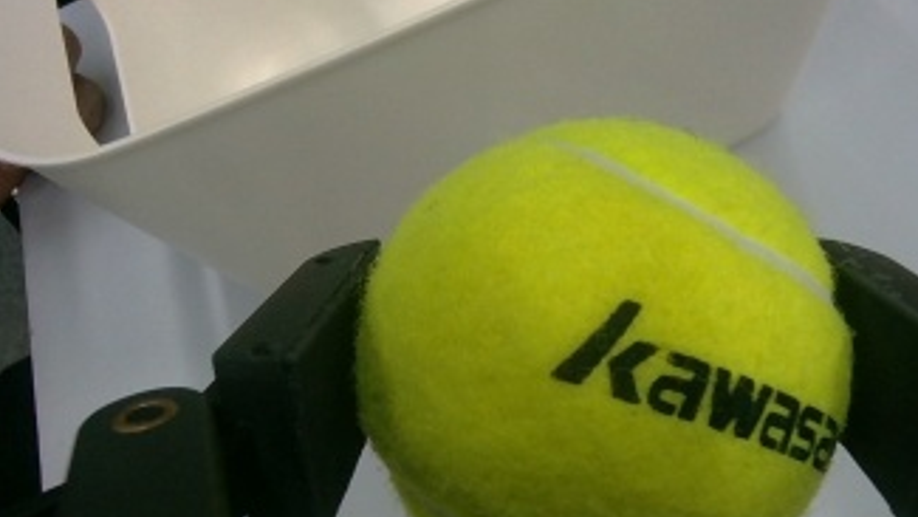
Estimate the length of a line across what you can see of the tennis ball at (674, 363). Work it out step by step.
Actual size ≈ 6.3 cm
Endpoints: (360, 363), (848, 363)
Size in pixels = 848 - 360 = 488 px
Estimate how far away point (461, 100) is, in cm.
16.5
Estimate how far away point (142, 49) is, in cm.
24.7
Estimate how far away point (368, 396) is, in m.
0.079
